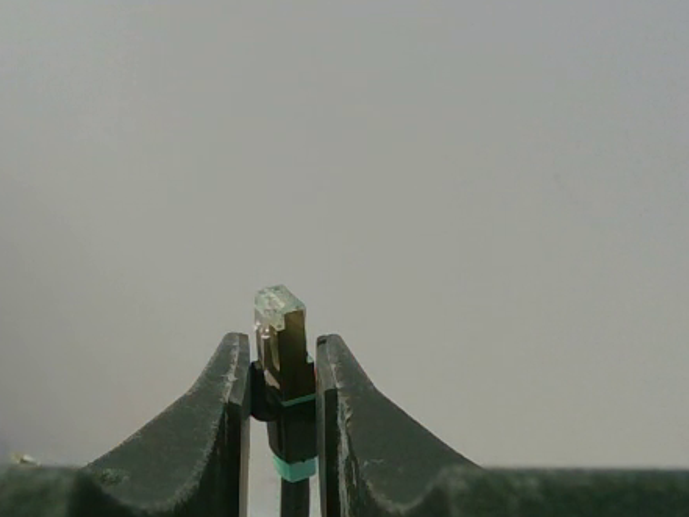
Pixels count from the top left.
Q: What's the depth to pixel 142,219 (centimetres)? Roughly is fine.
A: 59 centimetres
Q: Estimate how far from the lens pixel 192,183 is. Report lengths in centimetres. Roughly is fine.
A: 55 centimetres
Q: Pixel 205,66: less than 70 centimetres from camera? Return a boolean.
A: True
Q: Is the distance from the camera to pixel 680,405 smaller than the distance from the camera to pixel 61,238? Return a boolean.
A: True
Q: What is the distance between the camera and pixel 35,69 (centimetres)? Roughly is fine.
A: 54 centimetres
